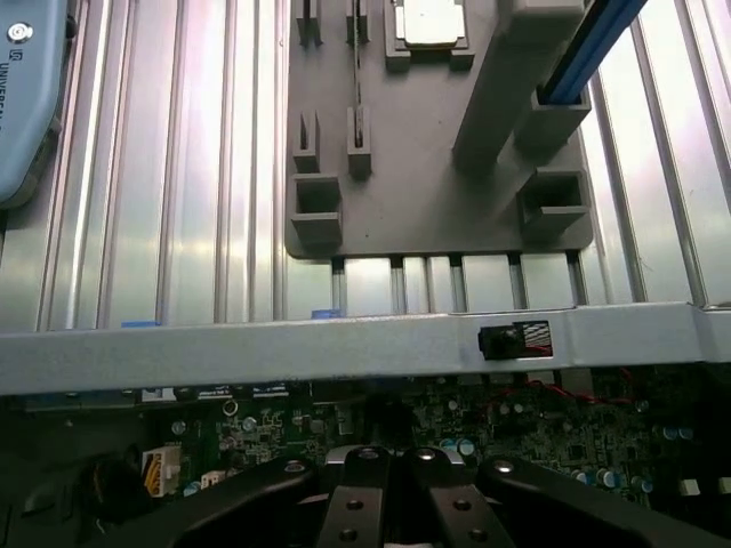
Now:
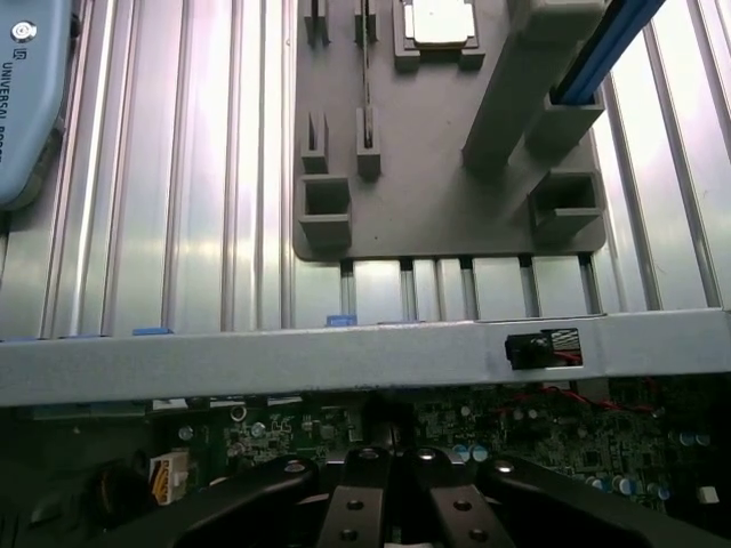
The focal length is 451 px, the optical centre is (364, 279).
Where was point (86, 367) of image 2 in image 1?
[74, 357]
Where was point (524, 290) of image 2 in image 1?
[513, 287]
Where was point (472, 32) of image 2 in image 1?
[462, 33]
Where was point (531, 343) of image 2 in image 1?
[501, 334]
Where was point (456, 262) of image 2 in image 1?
[445, 259]
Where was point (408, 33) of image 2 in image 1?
[399, 34]
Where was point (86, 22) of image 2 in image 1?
[81, 23]
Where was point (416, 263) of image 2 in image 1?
[406, 260]
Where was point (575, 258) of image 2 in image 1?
[562, 256]
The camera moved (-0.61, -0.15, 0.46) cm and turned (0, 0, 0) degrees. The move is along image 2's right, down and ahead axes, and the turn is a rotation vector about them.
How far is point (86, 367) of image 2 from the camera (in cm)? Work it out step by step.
Same point in image 1: (74, 357)
Lens distortion: small
Without the rotation = (74, 357) rotated by (0, 0, 0) degrees = (74, 357)
Disparity in x = 74 - 86 = -12 px
Pixels from centre = 74 - 364 = -290 px
Depth = (focal length × move right - pixels from centre × move ahead) / disparity = (451 × (-0.61) - (-290) × 0.46) / (-12) = (-275.11 - (-133.4)) / (-12) = -141.71 / (-12) = 11.8 cm
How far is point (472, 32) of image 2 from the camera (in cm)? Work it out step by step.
Same point in image 1: (462, 33)
Lens distortion: small
Without the rotation = (462, 33) rotated by (0, 0, 0) degrees = (462, 33)
Disparity in x = 462 - 472 = -10 px
Pixels from centre = 462 - 364 = 98 px
Depth = (focal length × move right - pixels from centre × move ahead) / disparity = (451 × (-0.61) - 98 × 0.46) / (-10) = (-275.11 - 45.08) / (-10) = -320.19 / (-10) = 32.0 cm
